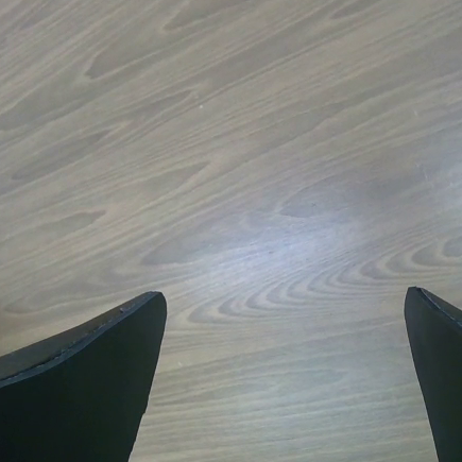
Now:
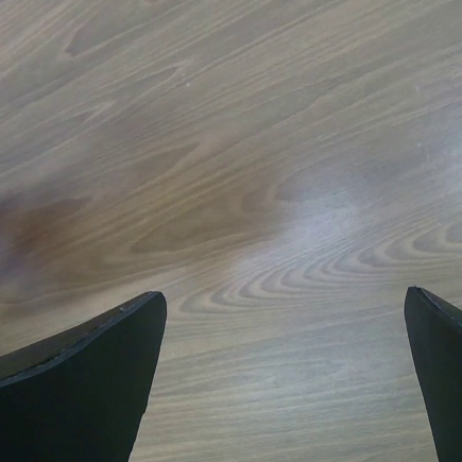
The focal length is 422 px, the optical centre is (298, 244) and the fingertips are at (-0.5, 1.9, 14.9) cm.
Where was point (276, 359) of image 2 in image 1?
[280, 368]
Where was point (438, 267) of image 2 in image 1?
[435, 279]
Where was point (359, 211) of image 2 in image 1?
[361, 227]
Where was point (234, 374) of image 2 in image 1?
[239, 382]
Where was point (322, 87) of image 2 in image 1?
[327, 111]
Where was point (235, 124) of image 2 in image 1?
[245, 144]
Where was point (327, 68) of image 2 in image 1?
[332, 93]
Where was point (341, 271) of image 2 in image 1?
[344, 283]
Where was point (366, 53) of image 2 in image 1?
[369, 80]
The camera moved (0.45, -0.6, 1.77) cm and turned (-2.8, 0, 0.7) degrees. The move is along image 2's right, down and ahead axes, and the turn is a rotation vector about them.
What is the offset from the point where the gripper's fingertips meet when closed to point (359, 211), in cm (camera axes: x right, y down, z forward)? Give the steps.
Same point in image 1: (361, 227)
Lens distortion: small
Corrected for the turn = (361, 227) rotated by (2.8, 0, -0.7) degrees = (361, 206)
Disparity in y = 206 − 211 = -5 px, too small to triangulate
Depth by eye ≈ 31.7 cm
Right of the camera = (x − centre x) × depth ÷ focal length = (359 − 298) × 31.7 ÷ 422 = 4.6 cm
Down from the camera = (y − centre y) × depth ÷ focal length = (211 − 244) × 31.7 ÷ 422 = -2.5 cm
From the fingertips = (right, down, depth) − fingertips = (4.6, -2.5, 31.7) − (-0.5, 1.9, 14.9) = (5.1, -4.4, 16.8) cm
Between the fingers? no
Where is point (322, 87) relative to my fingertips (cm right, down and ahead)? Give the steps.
Same point in image 1: (327, 111)
Lens distortion: small
Corrected for the turn = (327, 111) rotated by (2.8, 0, -0.7) degrees = (326, 88)
Disparity in x = 326 − 322 = 4 px, too small to triangulate
Depth by eye ≈ 32.4 cm
Right of the camera = (x − centre x) × depth ÷ focal length = (322 − 298) × 32.4 ÷ 422 = 1.8 cm
Down from the camera = (y − centre y) × depth ÷ focal length = (87 − 244) × 32.4 ÷ 422 = -12.1 cm
From the fingertips = (right, down, depth) − fingertips = (1.8, -12.1, 32.4) − (-0.5, 1.9, 14.9) = (2.3, -14.0, 17.5) cm
Between the fingers? no
